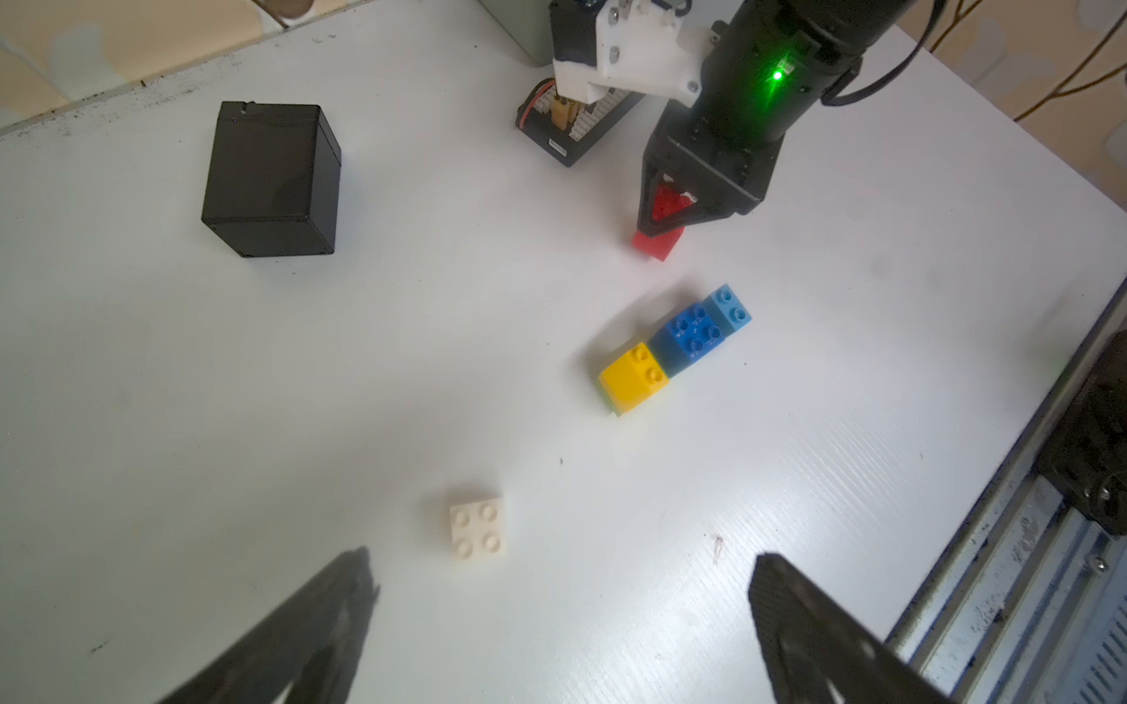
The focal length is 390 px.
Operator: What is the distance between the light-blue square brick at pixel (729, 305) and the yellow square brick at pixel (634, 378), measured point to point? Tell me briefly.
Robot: Best guess: 8.8 cm.
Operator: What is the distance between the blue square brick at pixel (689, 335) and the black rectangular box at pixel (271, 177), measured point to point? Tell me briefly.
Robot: Best guess: 31.1 cm.
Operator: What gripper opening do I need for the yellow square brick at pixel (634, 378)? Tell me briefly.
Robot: Probably around 4.4 cm.
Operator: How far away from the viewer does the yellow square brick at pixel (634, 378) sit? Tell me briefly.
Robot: About 26.8 cm.
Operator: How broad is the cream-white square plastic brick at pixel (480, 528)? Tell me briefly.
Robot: Maybe 3.1 cm.
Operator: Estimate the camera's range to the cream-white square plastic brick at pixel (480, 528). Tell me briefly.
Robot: I'd estimate 22.9 cm.
